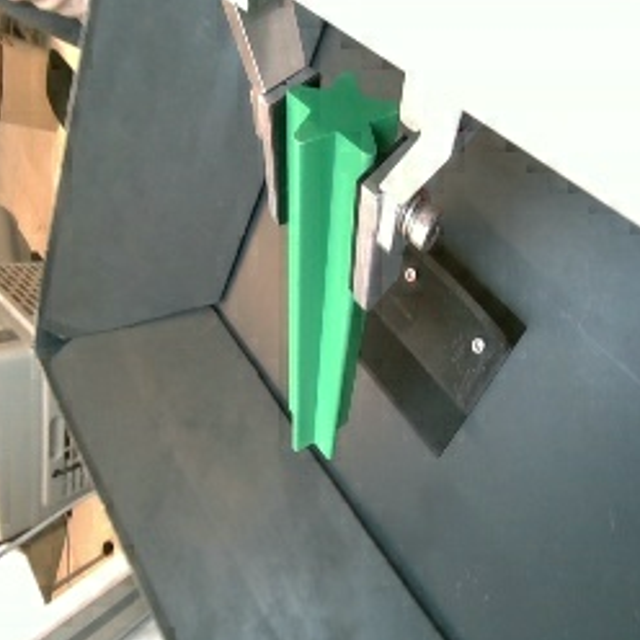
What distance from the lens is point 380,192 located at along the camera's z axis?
11.0cm

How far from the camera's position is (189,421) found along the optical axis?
1.584 feet

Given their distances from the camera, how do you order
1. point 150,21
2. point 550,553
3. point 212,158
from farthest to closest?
point 212,158
point 150,21
point 550,553

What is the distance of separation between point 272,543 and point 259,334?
0.183 m

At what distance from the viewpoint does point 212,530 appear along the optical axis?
0.438 meters

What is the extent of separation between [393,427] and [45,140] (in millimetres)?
2790

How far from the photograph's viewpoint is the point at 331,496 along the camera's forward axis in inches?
17.50

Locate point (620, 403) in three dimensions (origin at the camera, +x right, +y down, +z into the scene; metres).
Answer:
(0.227, 0.048, 0.306)

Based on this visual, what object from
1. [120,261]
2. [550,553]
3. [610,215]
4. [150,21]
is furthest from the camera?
[120,261]

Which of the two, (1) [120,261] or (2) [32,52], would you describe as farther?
(2) [32,52]

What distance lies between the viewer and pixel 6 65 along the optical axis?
2041 millimetres

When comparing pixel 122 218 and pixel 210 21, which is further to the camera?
pixel 122 218

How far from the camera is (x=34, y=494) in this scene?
2.751ft

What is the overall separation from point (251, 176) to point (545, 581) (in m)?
0.415

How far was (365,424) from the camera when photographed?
0.430m

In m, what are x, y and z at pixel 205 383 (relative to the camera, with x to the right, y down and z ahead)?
(-0.143, 0.059, 0.500)

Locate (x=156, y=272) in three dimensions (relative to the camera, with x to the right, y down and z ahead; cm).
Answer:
(-20.7, -4.5, 50.3)

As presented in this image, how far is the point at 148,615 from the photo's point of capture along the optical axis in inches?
18.40

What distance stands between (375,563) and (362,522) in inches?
1.40

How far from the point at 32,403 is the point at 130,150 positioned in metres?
0.570

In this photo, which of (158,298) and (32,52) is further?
(32,52)

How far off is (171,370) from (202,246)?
0.411ft

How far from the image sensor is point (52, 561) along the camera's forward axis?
2327 millimetres
